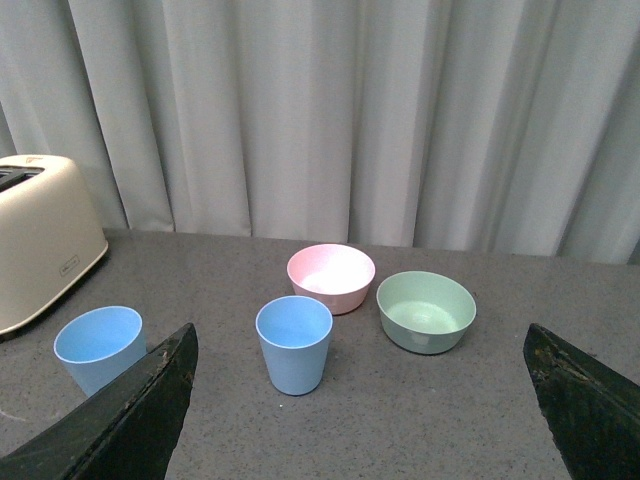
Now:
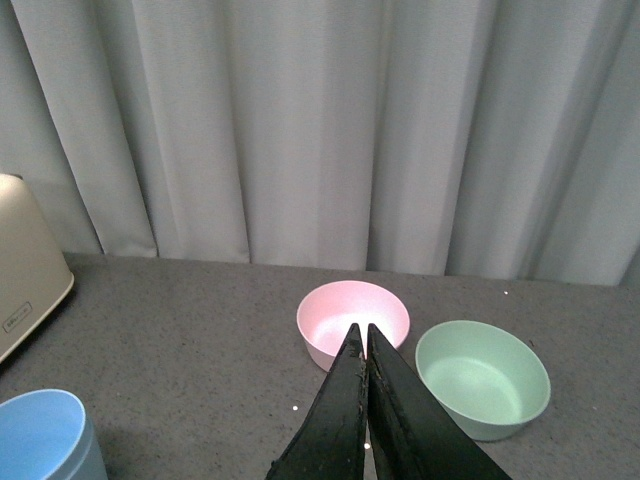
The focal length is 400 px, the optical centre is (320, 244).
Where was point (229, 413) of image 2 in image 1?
[233, 335]
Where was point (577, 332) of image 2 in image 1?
[513, 287]
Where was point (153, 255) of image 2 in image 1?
[171, 230]
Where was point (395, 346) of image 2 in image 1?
[361, 288]
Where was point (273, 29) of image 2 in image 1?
[272, 46]
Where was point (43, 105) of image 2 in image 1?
[90, 103]
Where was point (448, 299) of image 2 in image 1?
[413, 264]
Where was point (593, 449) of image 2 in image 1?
[507, 360]
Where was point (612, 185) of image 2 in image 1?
[544, 172]
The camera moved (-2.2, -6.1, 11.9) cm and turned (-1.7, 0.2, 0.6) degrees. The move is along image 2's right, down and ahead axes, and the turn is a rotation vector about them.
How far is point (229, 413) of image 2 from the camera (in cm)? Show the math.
Same point in image 1: (233, 335)
Lens distortion: small
Without the rotation = (233, 335) rotated by (1.7, -0.2, -0.6) degrees = (233, 324)
Disparity in y = 324 - 413 = -89 px
Pixels from centre = 324 - 244 = 80 px
Depth = (focal length × move down - pixels from centre × move ahead) / disparity = (400 × (-6.1) - 80 × 11.9) / (-89) = (-2440 - 952) / (-89) = -3392 / (-89) = 38.1 cm
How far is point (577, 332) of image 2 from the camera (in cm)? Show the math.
Same point in image 1: (513, 287)
Lens distortion: small
Without the rotation = (513, 287) rotated by (1.7, -0.2, -0.6) degrees = (511, 273)
Disparity in x = 511 - 577 = -66 px
Pixels from centre = 511 - 320 = 191 px
Depth = (focal length × move right - pixels from centre × move ahead) / disparity = (400 × (-2.2) - 191 × 11.9) / (-66) = (-880 - 2272.9) / (-66) = -3152.9 / (-66) = 47.8 cm
